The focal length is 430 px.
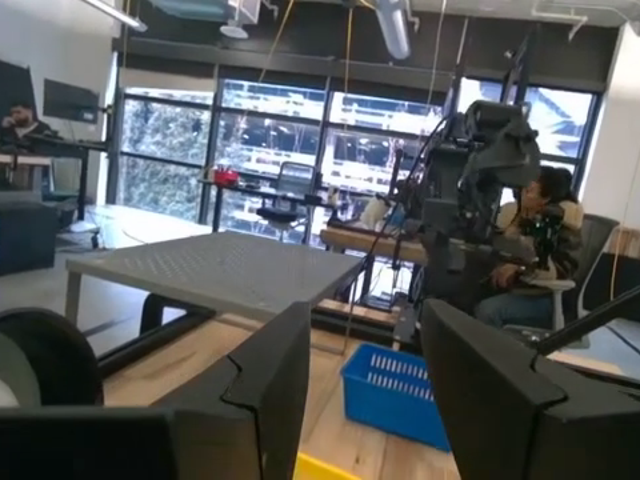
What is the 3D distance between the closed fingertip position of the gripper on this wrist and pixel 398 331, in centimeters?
66.0

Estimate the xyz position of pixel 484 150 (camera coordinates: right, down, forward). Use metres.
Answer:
(0.207, -0.113, 0.536)

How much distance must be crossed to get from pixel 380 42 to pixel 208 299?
4.23 m

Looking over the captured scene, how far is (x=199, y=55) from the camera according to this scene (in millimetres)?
4461

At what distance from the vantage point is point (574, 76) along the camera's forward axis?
3790 mm

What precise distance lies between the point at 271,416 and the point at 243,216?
4425 mm

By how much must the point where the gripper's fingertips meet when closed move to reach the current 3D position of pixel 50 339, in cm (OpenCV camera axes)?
(-16.5, 3.6, 13.6)

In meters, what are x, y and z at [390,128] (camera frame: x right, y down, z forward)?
(0.668, -1.057, 4.096)

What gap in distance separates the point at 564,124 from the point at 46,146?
4.49 m

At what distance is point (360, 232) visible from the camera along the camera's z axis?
7.253 feet

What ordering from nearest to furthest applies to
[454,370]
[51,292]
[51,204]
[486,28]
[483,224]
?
[454,370] < [483,224] < [51,292] < [51,204] < [486,28]

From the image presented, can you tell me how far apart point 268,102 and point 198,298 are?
4227 mm

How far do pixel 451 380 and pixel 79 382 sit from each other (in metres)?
0.25

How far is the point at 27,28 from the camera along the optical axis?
3.88 meters

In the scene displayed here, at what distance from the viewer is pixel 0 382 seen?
22.5 cm

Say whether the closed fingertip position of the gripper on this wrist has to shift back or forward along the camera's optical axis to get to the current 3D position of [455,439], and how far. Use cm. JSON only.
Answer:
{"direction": "back", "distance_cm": 2.4}

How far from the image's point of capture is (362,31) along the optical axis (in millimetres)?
4109

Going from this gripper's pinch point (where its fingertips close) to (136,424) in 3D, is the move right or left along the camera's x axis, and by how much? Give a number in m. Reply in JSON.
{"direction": "left", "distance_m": 0.028}

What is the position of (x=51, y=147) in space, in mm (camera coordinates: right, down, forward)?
(-2239, -772, 3645)

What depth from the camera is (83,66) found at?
4264mm

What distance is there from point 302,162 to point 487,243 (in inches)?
151.06

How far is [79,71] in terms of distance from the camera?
13.922 ft

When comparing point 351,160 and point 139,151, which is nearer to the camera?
point 351,160

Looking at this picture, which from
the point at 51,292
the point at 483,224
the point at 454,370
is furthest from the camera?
the point at 51,292

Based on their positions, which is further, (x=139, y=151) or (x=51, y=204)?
(x=139, y=151)

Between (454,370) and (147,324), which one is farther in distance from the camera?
(147,324)

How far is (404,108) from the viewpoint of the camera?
4.06 m
